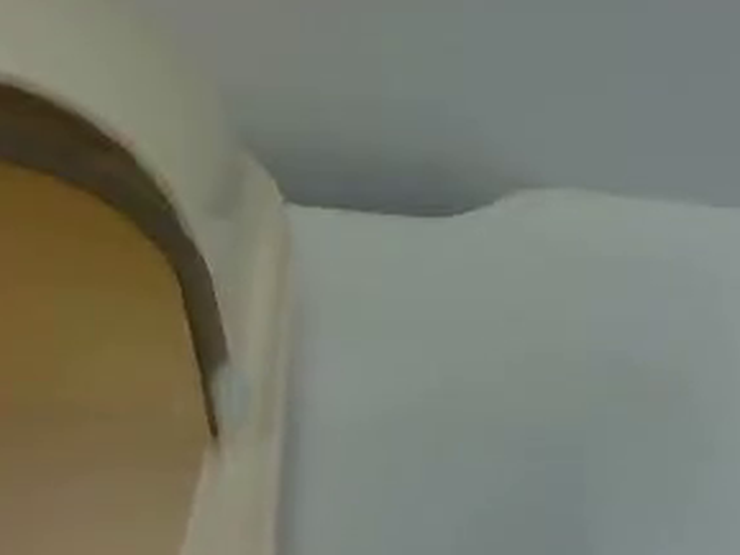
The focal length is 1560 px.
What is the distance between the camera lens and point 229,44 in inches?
27.07

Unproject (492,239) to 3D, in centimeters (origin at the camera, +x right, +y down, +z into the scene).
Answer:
(5.4, -1.7, 69.1)

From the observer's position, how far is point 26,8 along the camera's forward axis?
38.2 cm

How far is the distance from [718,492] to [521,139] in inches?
7.63

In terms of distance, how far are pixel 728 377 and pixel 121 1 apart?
30.1 centimetres

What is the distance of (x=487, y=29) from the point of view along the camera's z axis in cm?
66.3

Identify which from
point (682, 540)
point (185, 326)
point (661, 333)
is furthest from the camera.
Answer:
point (661, 333)

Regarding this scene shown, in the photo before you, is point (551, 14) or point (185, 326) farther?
point (551, 14)

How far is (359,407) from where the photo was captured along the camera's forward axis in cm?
61.8

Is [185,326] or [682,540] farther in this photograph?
[682,540]

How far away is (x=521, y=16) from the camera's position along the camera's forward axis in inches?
25.79

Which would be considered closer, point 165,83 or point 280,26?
point 165,83

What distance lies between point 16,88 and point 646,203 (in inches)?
16.01

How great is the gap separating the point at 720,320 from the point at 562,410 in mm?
88

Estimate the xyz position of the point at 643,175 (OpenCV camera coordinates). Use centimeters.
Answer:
(12.3, -4.6, 70.7)

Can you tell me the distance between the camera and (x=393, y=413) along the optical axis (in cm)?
61.6

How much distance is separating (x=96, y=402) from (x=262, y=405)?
183 mm

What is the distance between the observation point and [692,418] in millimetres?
617

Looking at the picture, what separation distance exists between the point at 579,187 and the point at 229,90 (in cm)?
16.5

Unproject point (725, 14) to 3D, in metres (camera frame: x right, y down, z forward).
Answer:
(0.144, -0.106, 0.641)

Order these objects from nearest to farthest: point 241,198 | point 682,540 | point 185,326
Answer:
point 185,326, point 241,198, point 682,540

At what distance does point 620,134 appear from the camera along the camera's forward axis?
2.273ft

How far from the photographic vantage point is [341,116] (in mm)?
707
